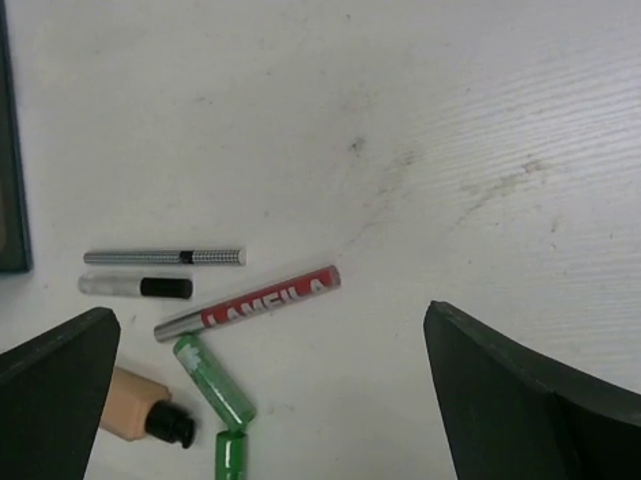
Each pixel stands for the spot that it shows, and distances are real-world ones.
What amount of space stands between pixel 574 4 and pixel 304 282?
0.682 feet

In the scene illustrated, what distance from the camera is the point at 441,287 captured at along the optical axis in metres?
0.305

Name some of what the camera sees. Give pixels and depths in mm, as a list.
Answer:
- pink pencil (253, 302): 330 mm

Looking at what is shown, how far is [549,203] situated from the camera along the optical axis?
0.288 m

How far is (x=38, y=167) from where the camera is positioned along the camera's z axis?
0.410 meters

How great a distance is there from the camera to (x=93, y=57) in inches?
15.62

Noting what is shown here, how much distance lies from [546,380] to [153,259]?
1.028ft

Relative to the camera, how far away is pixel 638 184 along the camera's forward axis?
0.902ft

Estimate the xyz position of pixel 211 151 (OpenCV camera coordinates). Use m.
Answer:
(-0.073, -0.059, 0.358)

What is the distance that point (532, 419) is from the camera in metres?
0.086

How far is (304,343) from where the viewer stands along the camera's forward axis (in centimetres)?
33.0

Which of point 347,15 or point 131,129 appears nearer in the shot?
point 347,15

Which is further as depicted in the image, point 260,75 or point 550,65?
point 260,75

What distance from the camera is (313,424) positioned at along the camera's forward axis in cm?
32.6

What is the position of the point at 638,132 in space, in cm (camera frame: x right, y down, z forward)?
(15.8, -5.3, 27.6)

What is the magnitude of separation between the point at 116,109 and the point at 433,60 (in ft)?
0.745

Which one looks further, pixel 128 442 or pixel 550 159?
pixel 128 442

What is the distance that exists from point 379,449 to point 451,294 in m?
0.100
